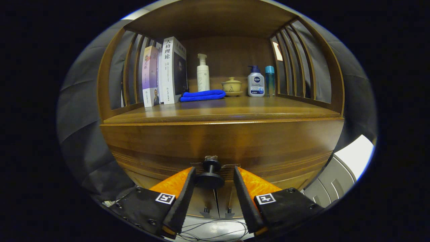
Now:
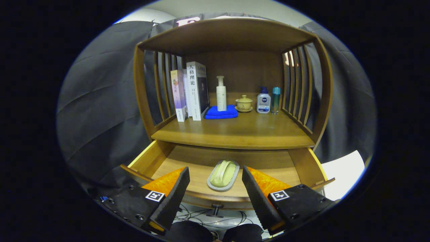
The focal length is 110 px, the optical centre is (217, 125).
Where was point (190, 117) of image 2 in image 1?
[162, 102]
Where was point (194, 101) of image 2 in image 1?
[167, 77]
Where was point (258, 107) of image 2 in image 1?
[251, 88]
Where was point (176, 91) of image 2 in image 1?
[146, 67]
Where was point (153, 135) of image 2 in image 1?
[107, 119]
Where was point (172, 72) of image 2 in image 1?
[146, 48]
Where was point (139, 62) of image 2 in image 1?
[119, 38]
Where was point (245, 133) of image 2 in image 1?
[241, 106]
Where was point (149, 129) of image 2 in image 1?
[103, 114]
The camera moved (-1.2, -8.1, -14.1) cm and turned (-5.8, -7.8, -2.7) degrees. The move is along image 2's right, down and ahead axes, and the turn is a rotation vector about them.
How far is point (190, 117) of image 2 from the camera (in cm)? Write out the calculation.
Same point in image 1: (162, 102)
Lens distortion: too large to triangulate
Estimated depth ≈ 47.7 cm
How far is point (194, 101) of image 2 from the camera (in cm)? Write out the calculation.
Same point in image 1: (167, 77)
Lens distortion: too large to triangulate
Estimated depth ≈ 40.1 cm
